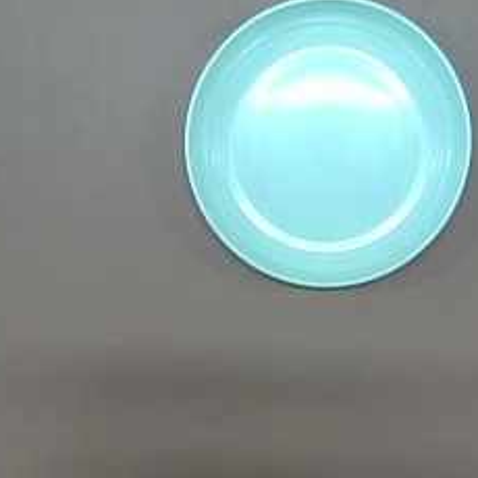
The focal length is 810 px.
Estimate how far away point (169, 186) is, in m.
0.585
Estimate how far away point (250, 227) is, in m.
0.577
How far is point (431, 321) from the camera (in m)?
0.602
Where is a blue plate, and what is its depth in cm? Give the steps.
Location: (329, 119)
Endpoints: (225, 244), (429, 39)
Size in pixels = √((429 - 225)² + (244 - 39)²) = 289 px
Actual size ≈ 19.6 cm
Depth = focal length × actual size / size in pixels = 810 × 19.6 / 289 = 54.9 cm
